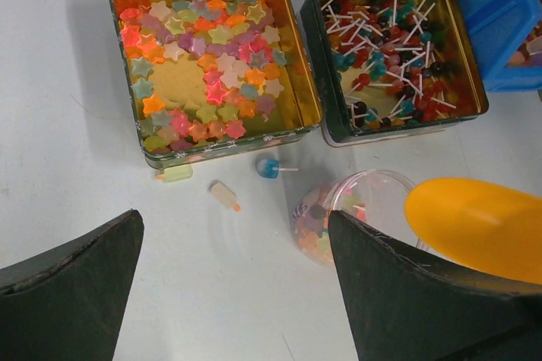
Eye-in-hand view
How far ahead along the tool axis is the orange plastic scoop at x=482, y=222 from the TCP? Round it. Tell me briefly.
4 cm from the fingertips.
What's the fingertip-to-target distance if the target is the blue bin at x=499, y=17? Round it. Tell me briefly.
Something like 37 cm.
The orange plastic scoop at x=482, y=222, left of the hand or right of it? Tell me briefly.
Right, no doubt.
